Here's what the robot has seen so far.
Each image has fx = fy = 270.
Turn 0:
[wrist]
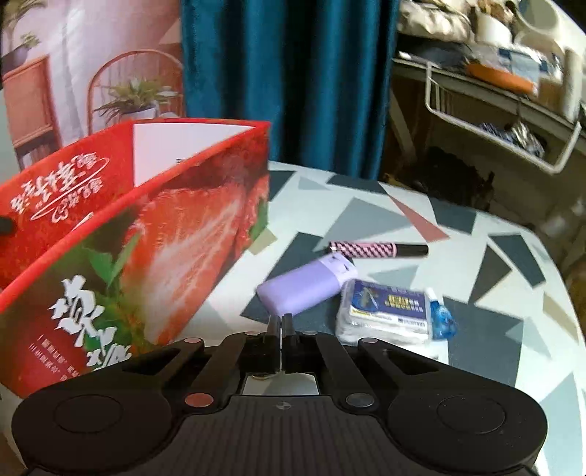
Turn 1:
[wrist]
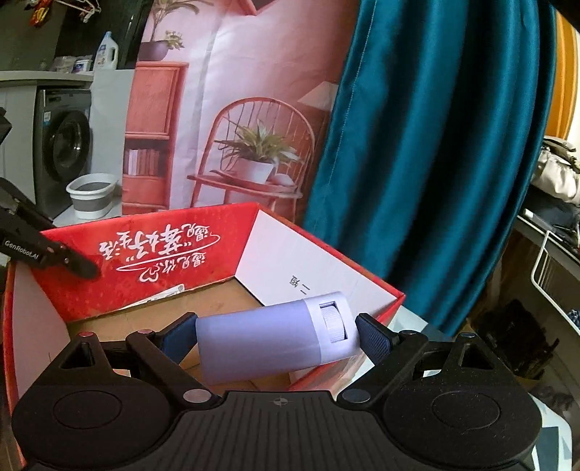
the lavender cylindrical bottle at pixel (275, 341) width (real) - 3.3 centimeters
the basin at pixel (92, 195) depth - 135.1 centimeters
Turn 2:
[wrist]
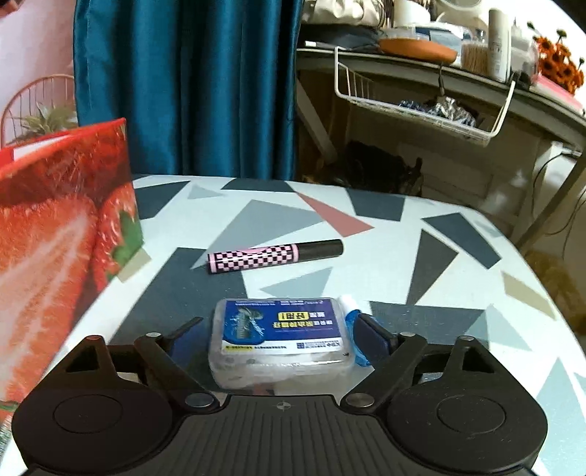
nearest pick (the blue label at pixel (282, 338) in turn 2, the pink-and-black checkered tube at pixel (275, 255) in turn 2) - the blue label
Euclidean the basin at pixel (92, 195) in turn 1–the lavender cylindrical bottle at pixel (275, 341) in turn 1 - 171.4 centimeters
